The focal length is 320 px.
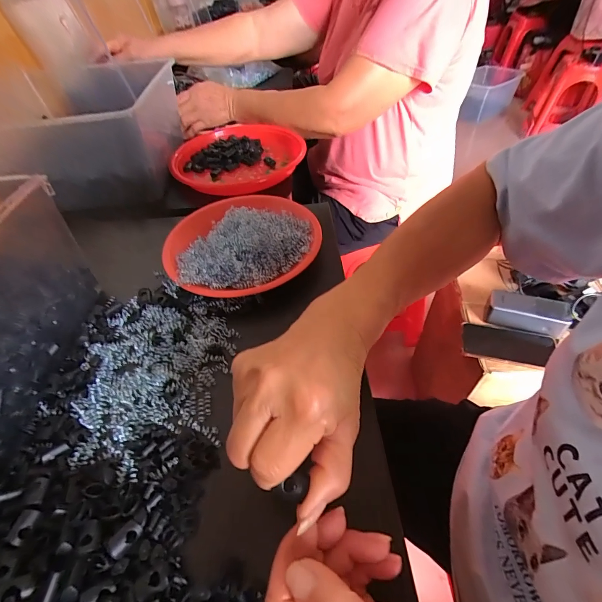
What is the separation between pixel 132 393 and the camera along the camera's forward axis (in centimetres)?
30.0

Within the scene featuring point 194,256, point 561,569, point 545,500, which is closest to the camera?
point 561,569

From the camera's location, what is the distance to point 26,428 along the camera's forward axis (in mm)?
280

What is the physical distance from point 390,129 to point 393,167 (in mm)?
102

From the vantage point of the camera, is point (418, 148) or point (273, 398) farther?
point (418, 148)

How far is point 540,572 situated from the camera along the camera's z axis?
21.0 cm

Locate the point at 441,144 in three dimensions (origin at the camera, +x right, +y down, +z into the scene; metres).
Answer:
(0.312, -0.347, 0.716)

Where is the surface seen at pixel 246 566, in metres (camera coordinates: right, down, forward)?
(-0.037, 0.183, 0.223)

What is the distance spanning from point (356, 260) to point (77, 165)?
67.0 centimetres

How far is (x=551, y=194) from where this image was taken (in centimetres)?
23.7

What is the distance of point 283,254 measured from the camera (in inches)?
15.47

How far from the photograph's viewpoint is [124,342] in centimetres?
34.3

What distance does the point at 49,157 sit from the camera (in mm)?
458

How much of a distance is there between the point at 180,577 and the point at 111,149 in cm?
51.2

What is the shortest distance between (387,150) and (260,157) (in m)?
0.289

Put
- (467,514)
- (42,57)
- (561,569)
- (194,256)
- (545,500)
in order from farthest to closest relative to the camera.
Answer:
(42,57)
(194,256)
(467,514)
(545,500)
(561,569)

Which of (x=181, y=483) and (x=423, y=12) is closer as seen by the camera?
(x=181, y=483)

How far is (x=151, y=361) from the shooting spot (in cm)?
32.3

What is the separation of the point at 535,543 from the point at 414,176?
28.18 inches

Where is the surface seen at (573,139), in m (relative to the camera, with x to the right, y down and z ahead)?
(0.198, -0.117, 0.235)

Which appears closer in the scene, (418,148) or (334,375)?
(334,375)

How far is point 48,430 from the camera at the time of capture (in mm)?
281

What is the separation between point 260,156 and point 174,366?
1.490ft
